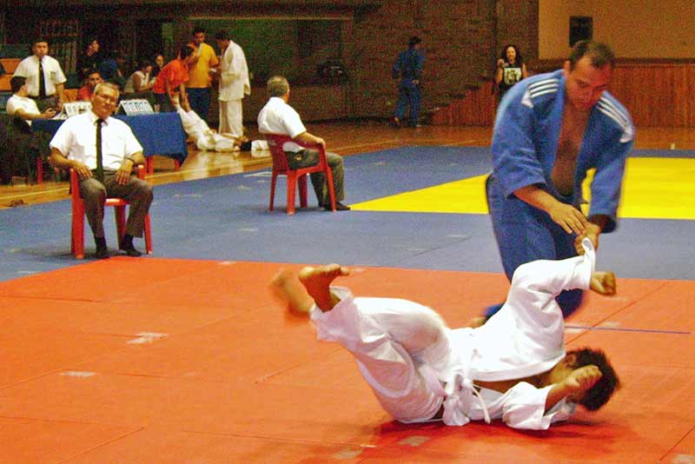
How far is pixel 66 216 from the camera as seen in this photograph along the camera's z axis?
36.1 ft

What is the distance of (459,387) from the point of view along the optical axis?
14.6ft

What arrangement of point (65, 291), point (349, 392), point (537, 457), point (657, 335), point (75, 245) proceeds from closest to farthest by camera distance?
point (537, 457), point (349, 392), point (657, 335), point (65, 291), point (75, 245)

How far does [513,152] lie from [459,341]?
77cm

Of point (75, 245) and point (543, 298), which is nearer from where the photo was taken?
point (543, 298)

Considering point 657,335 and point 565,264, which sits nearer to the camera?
point 565,264

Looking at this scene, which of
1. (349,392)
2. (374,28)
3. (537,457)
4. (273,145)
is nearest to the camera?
(537,457)

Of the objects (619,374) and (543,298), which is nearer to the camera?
(543,298)

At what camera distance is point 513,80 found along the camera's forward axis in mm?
19922

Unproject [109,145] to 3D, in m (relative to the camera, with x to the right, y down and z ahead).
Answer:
(-1.81, -0.66, 9.09)

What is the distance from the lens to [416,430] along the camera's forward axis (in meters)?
4.49

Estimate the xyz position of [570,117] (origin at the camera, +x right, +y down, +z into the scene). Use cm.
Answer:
(89, -45, 475)

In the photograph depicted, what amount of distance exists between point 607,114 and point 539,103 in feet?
0.93

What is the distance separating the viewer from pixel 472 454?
4.17 m

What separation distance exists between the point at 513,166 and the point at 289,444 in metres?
1.37

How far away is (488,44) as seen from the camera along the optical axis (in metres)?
23.5

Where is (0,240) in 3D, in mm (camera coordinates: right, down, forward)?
(-2814, 67, 9695)

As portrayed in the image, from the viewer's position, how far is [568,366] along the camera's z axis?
4352 mm

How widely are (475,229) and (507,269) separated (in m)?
5.08

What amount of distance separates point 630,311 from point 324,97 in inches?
724

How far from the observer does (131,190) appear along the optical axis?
8.95 meters

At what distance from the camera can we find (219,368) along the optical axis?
5.51m

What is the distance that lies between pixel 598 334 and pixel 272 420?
2.15 m
